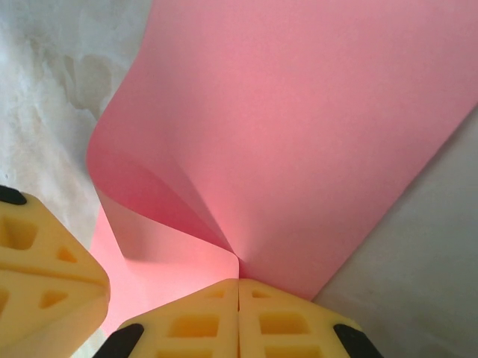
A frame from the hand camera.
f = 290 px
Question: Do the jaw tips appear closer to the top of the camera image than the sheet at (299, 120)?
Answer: No.

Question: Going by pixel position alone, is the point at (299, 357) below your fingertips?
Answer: Yes.

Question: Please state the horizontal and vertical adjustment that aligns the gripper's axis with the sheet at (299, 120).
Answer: The offset is 14 mm to the right and 55 mm up.

